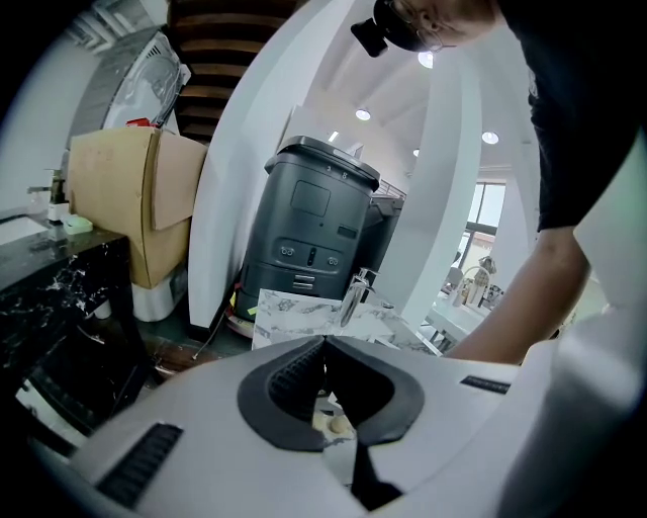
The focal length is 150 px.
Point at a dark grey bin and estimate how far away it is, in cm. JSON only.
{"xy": [314, 228], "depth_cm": 67.0}
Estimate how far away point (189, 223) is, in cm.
45.2
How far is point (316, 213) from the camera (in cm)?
65.2
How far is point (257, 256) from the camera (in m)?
0.659
